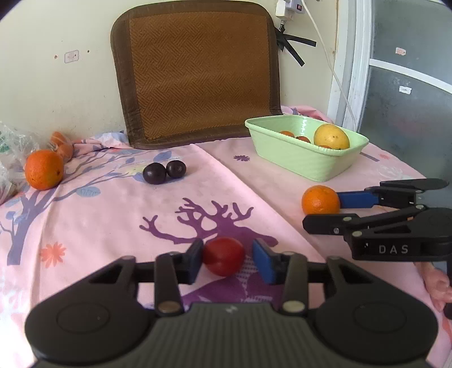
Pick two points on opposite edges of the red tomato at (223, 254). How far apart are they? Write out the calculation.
True size ≈ 2.8 cm
Opposite edges: (220, 276), (227, 237)
Apparent size = √((227 - 220)² + (276 - 237)²) = 40 px
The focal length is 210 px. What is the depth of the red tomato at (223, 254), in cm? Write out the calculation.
Distance = focal length · true size / apparent size = 210 · 2.8 / 40 = 14.7 cm
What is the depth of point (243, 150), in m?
0.354
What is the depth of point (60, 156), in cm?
24.3
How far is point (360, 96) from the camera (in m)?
0.525
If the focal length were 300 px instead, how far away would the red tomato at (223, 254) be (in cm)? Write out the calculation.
Distance = focal length · true size / apparent size = 300 · 2.8 / 40 = 21.0 cm
